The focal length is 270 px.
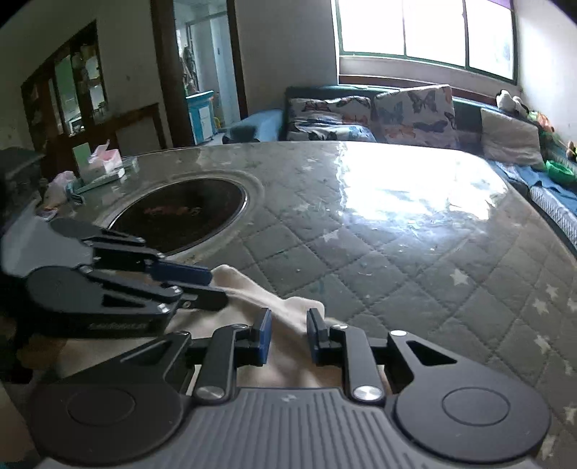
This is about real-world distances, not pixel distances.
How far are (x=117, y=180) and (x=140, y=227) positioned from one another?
0.306 metres

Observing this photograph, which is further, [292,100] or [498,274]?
[292,100]

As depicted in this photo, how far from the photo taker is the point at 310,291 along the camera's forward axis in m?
0.229

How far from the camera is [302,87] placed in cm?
173.3

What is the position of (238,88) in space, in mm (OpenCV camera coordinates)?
(-419, -1315, 1870)

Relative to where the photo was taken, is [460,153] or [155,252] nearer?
[155,252]

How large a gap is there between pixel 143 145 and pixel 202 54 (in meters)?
1.971

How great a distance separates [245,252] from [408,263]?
0.168 m

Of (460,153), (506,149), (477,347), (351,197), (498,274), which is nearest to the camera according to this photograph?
(477,347)

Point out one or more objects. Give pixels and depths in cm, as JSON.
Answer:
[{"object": "garment", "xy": [289, 325], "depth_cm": 15.7}]

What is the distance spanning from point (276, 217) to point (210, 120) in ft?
10.595

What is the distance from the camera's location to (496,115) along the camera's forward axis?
1.358 meters

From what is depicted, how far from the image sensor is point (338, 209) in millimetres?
333

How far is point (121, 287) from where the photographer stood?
144mm

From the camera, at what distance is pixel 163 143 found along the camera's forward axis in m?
2.215

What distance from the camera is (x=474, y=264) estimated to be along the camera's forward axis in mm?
236

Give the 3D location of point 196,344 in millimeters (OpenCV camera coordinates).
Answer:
(-32, 32, 84)

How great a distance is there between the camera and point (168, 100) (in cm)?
198.2
